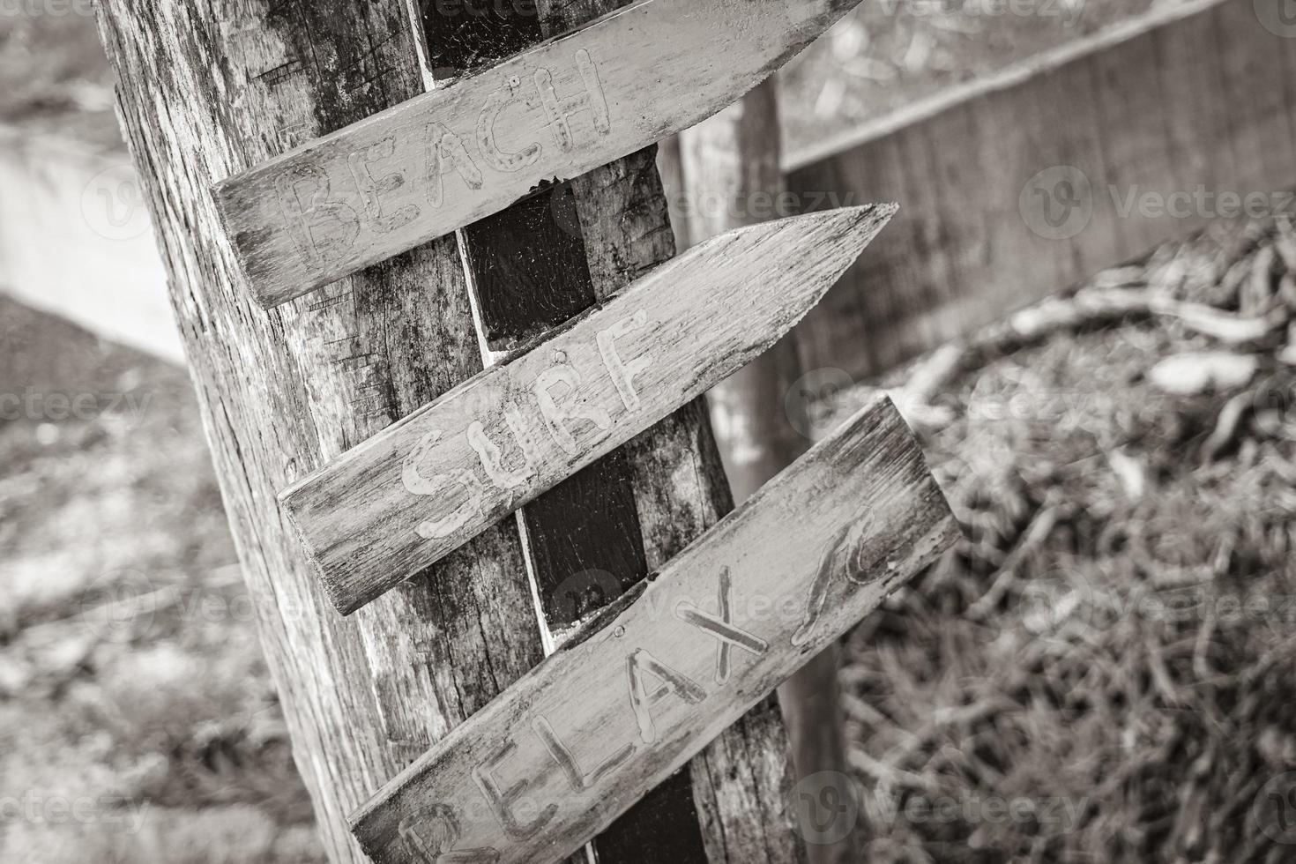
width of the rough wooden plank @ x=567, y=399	7.8 cm
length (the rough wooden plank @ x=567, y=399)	42.0 cm
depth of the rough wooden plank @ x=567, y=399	97.9 cm
